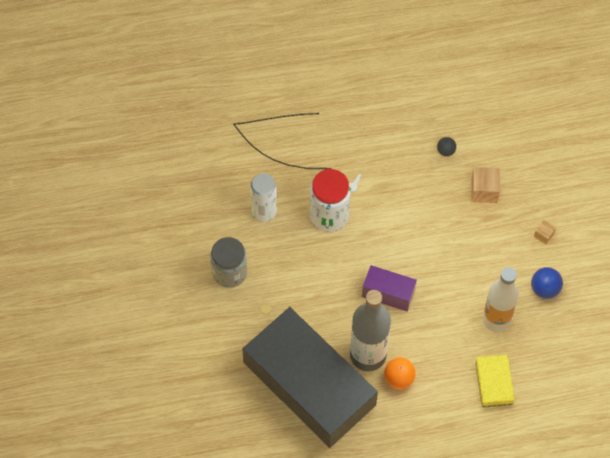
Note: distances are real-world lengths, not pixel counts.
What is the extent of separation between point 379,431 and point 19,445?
0.73 metres

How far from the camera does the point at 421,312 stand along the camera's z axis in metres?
3.69

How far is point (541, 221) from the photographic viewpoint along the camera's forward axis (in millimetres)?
3740

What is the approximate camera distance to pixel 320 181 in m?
3.65

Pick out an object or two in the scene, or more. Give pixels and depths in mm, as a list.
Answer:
- cube (544, 232): 3730 mm
- jar (330, 200): 3631 mm

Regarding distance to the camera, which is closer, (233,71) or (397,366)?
(397,366)

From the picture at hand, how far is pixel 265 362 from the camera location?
3.55 meters

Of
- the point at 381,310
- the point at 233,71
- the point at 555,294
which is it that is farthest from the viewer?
the point at 233,71

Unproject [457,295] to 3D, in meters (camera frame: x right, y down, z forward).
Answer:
(0.320, 0.139, 3.702)

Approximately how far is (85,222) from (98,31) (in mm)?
473

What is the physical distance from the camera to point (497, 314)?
141.13 inches

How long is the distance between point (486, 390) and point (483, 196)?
1.433ft

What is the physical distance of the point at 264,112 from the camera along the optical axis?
12.748 ft

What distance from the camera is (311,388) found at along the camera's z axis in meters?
3.52

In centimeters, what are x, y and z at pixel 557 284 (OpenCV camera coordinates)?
(52.0, 11.5, 365.0)

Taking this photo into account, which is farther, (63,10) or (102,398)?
(63,10)

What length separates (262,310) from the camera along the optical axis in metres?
3.68

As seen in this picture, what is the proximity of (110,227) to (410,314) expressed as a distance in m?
0.66
